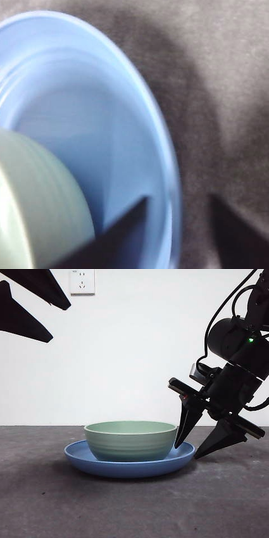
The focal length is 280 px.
<question>Quick one: gripper-relative move to the bowl near (15, 200), all three components (centimeters)? Round it. Answer in a sentence.</question>
<answer>Move 7cm left, 1cm up and 0cm back.</answer>
